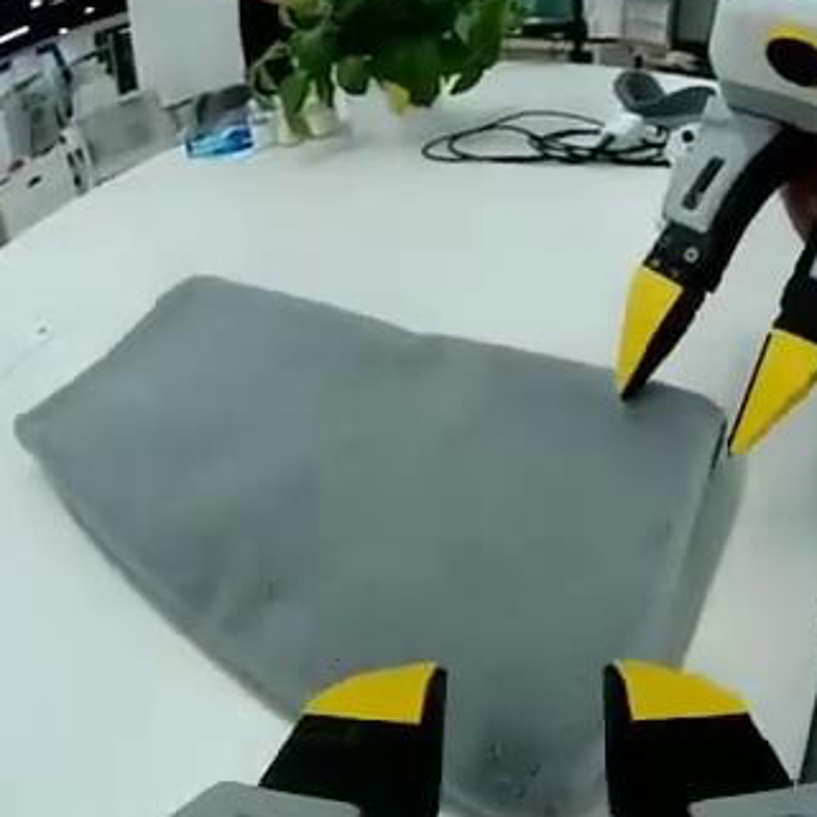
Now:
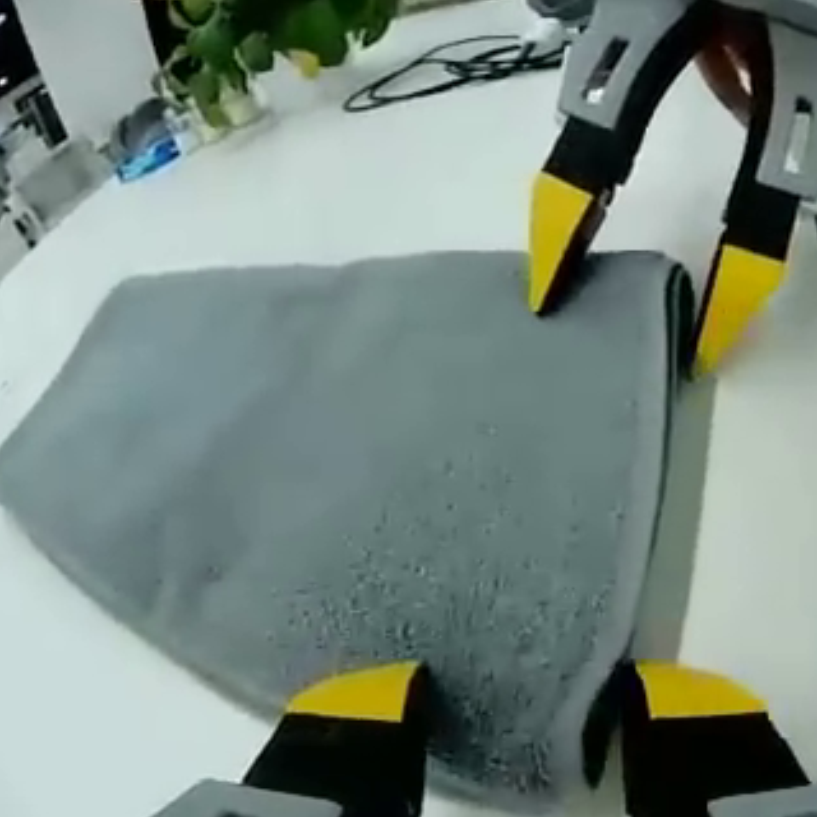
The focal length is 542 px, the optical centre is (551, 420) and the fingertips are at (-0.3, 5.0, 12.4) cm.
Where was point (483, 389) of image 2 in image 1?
[541, 491]
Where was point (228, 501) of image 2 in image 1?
[291, 530]
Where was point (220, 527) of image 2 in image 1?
[280, 551]
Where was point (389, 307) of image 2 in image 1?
[465, 390]
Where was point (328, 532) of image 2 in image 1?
[388, 585]
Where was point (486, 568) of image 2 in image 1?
[528, 644]
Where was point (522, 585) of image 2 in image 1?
[556, 663]
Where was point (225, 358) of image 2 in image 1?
[296, 393]
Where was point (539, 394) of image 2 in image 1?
[590, 507]
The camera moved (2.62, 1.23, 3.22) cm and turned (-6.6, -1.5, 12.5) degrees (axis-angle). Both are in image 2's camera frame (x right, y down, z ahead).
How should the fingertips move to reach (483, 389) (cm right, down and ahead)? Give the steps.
Same point in image 1: (541, 491)
Lens distortion: small
Without the rotation = (541, 491) rotated by (6.6, 1.5, -12.5) degrees = (564, 428)
Parallax in x = 564 - 483 = 81 px
Pixels from centre = 564 - 551 = 13 px
Depth = (focal length × move right - pixels from centre × move ahead) / parallax = (542 × 2.62 - 13 × 3.22) / 81 = (1420.04 - 41.86) / 81 = 1378.18 / 81 = 17.0 cm
Right of the camera = (x - centre x) × depth / focal length = (483 - 551) × 17.0 / 542 = -2.1 cm
Down from the camera = (y - centre y) × depth / focal length = (389 - 420) × 17.0 / 542 = -1.0 cm
Offset = (right, down, depth) - fingertips = (-2.1, -1.0, 17.0) - (-0.3, 5.0, 12.4) = (-1.8, -6.0, 4.6) cm
Would closing now pinch that exact spot? no
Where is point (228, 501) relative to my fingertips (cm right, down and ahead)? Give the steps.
Same point in image 1: (291, 530)
Lens distortion: too large to triangulate
Depth by eye ≈ 15.9 cm
Right of the camera ≈ -11.0 cm
Down from the camera ≈ 2.7 cm
Offset = (right, down, depth) - fingertips = (-11.0, 2.7, 15.9) - (-0.3, 5.0, 12.4) = (-10.7, -2.3, 3.5) cm
Would closing now pinch that exact spot? no
